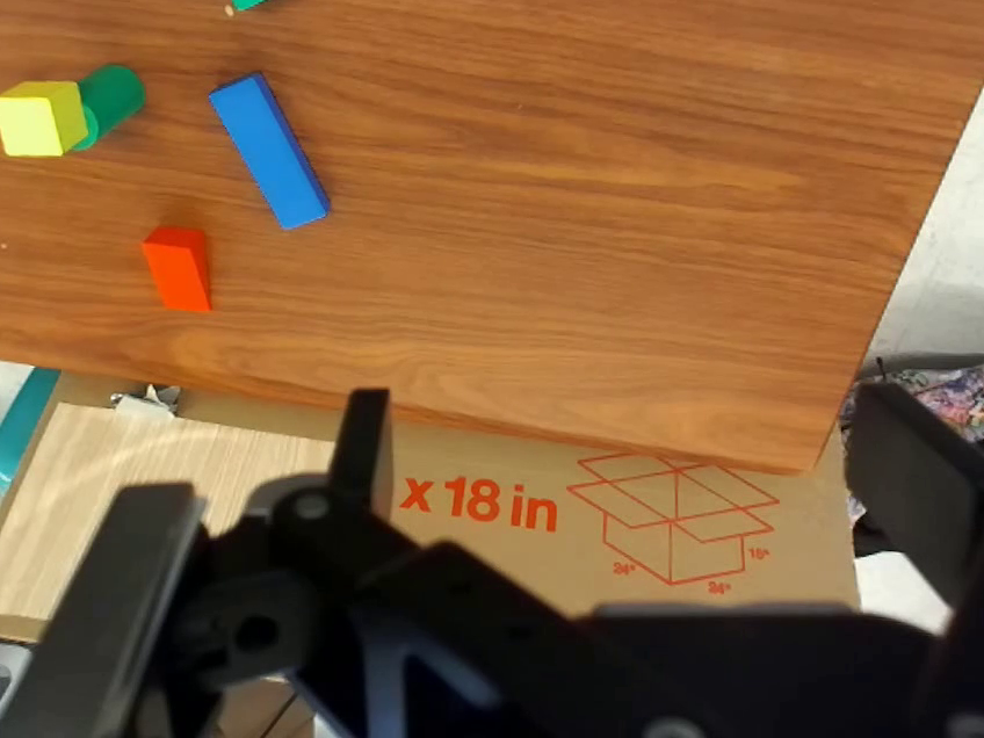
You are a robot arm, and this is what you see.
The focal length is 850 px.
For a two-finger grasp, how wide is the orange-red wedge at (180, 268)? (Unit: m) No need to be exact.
0.04
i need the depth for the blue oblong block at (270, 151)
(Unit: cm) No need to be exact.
49
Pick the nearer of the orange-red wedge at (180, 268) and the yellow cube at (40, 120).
yellow cube
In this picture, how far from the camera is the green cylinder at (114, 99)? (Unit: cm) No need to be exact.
47
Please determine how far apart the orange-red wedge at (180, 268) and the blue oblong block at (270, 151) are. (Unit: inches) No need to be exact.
4
